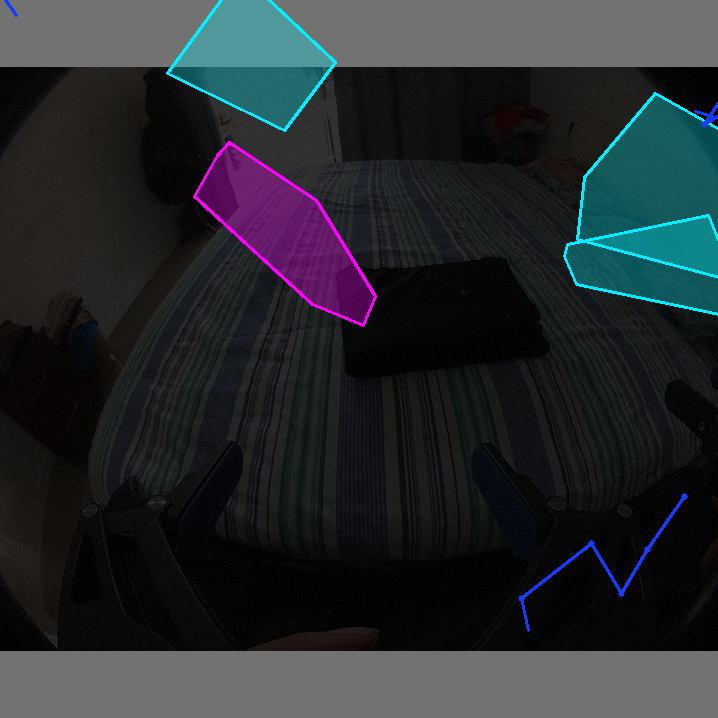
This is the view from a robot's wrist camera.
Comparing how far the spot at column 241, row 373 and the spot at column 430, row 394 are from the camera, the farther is the spot at column 241, row 373.
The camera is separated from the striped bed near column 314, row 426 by 0.331 m.
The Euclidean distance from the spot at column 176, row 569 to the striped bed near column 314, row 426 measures 0.293 m.
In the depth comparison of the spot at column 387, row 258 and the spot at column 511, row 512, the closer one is the spot at column 511, row 512.
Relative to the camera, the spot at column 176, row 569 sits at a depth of 0.040 m.
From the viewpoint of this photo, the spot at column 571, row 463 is 0.256 m away.
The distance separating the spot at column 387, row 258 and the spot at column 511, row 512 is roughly 0.573 m.
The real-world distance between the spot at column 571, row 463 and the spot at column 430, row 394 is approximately 0.216 m.
